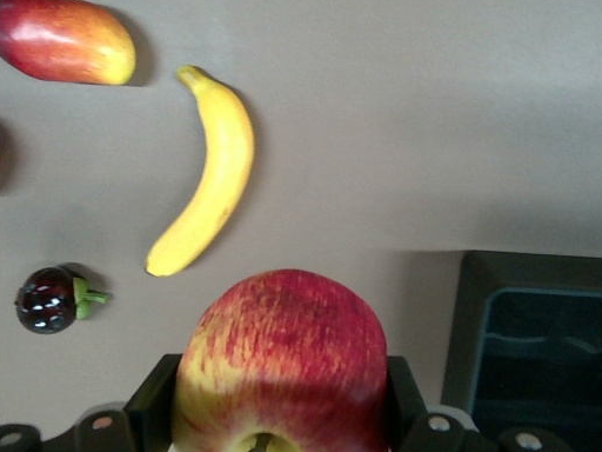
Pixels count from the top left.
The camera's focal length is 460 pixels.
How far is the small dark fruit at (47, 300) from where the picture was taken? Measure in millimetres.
about 419 millimetres

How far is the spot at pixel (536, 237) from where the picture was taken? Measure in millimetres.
about 409 millimetres

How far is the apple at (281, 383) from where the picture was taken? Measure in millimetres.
about 123 millimetres

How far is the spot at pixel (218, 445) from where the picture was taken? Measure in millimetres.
about 127 millimetres

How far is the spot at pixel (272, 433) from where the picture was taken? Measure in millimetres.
about 131 millimetres

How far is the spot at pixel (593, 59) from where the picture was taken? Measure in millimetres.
about 361 millimetres

